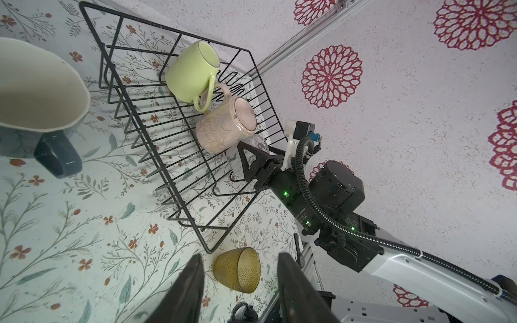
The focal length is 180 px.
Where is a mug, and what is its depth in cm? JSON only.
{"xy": [44, 91], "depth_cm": 20.4}
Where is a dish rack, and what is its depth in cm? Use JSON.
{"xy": [245, 84], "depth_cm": 72.3}
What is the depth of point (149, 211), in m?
0.316
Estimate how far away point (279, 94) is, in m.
0.802
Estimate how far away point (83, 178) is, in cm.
25.9
